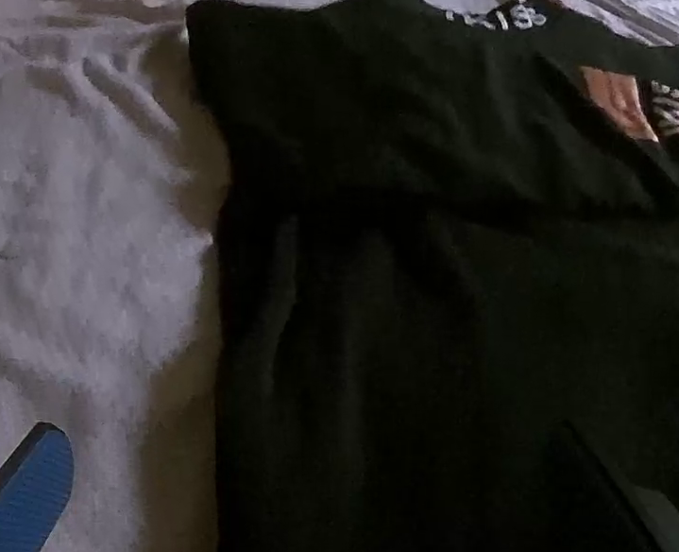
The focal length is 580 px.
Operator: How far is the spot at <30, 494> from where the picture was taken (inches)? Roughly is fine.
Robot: 3 inches
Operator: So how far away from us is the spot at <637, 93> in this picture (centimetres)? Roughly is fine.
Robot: 33 centimetres
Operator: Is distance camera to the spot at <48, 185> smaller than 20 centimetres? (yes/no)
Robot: No
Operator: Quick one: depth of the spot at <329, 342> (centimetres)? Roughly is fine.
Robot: 19 centimetres
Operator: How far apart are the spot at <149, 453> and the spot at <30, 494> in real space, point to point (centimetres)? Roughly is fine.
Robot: 8 centimetres
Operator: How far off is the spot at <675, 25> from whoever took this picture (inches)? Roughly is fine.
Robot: 19 inches
